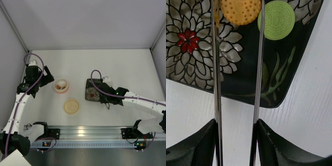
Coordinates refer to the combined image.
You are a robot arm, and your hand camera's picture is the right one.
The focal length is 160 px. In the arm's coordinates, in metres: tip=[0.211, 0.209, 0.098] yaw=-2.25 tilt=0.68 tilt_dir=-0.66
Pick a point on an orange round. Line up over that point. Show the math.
Orange round: pixel (241, 10)
Spot straight below the gripper: (237, 102)
Offset right in the picture ~ 0.004 m
Offset up in the picture ~ 0.116 m
Picture right, in the arm's axes = (cos(yaw), sin(yaw)) = (cos(-2.25), sin(-2.25)) = (-0.628, -0.778)
Picture up, in the arm's axes = (-sin(yaw), cos(yaw)) = (0.778, -0.628)
Move = offset right * picture right + offset up * picture up = 0.004 * (-0.628, -0.778) + 0.116 * (0.778, -0.628) = (0.088, -0.076) m
New position = tip + move = (0.211, 0.209) + (0.088, -0.076) = (0.299, 0.133) m
Distance to move = sqrt(0.088**2 + (-0.076)**2) = 0.116 m
Already lined up (within 0.02 m)? 0.116 >= 0.02, so no
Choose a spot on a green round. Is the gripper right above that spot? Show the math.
Green round: pixel (277, 14)
Spot straight below the gripper: (237, 102)
Offset right in the picture ~ 0.047 m
Offset up in the picture ~ 0.112 m
Picture right, in the arm's axes = (cos(yaw), sin(yaw)) = (cos(-2.25), sin(-2.25)) = (-0.628, -0.778)
Picture up, in the arm's axes = (-sin(yaw), cos(yaw)) = (0.778, -0.628)
Move = offset right * picture right + offset up * picture up = 0.047 * (-0.628, -0.778) + 0.112 * (0.778, -0.628) = (0.058, -0.107) m
New position = tip + move = (0.211, 0.209) + (0.058, -0.107) = (0.269, 0.102) m
Distance to move = sqrt(0.058**2 + (-0.107)**2) = 0.122 m
Lined up (within 0.02 m)? 0.122 >= 0.02, so no
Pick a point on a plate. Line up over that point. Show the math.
Plate: pixel (166, 53)
Spot straight below the gripper: (237, 102)
Offset right in the picture ~ -0.092 m
Offset up in the picture ~ 0.067 m
Picture right, in the arm's axes = (cos(yaw), sin(yaw)) = (cos(-2.25), sin(-2.25)) = (-0.628, -0.778)
Picture up, in the arm's axes = (-sin(yaw), cos(yaw)) = (0.778, -0.628)
Move = offset right * picture right + offset up * picture up = -0.092 * (-0.628, -0.778) + 0.067 * (0.778, -0.628) = (0.110, 0.029) m
New position = tip + move = (0.211, 0.209) + (0.110, 0.029) = (0.321, 0.238) m
Distance to move = sqrt(0.110**2 + 0.029**2) = 0.114 m
Already lined up (within 0.02 m)? 0.114 >= 0.02, so no
